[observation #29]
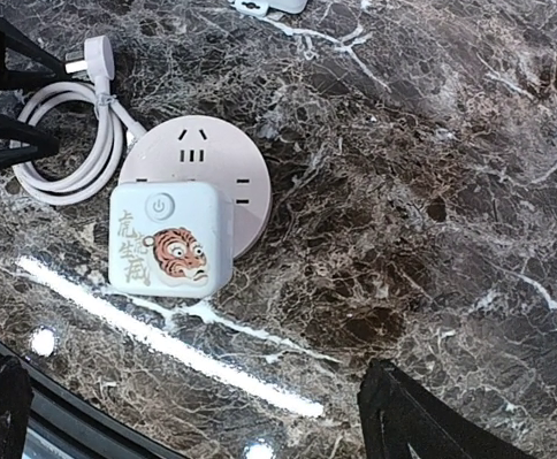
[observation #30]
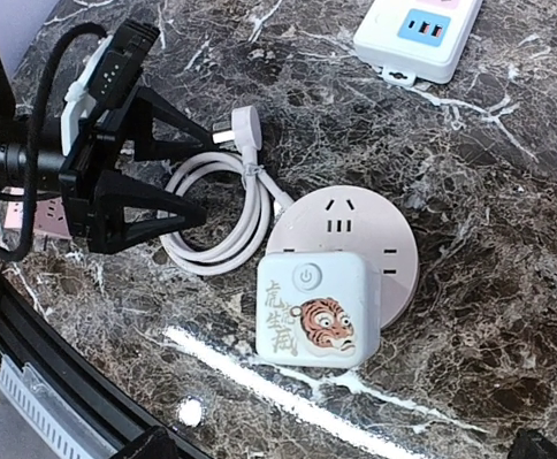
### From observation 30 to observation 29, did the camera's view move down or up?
down

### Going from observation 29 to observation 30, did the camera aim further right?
no

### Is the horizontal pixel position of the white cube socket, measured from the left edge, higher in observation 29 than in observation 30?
no

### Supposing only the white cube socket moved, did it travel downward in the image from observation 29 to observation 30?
yes

